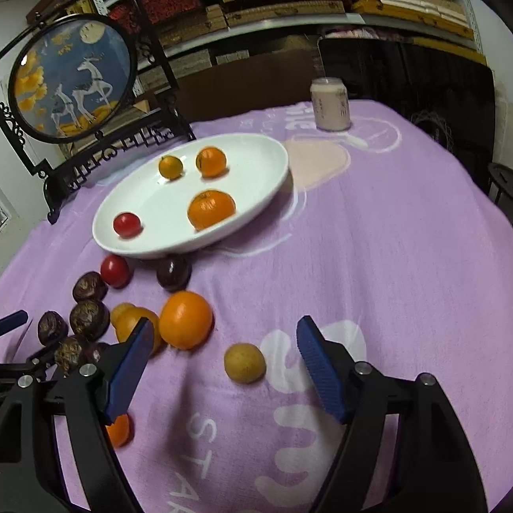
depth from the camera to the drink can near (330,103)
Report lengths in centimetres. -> 30.7
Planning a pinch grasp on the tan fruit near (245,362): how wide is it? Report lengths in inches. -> 1.0
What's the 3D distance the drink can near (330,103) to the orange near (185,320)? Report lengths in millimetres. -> 379
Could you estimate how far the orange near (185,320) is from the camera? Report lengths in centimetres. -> 15.3
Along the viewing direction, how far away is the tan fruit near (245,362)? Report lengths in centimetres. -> 12.8
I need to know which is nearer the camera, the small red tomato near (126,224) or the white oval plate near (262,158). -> small red tomato
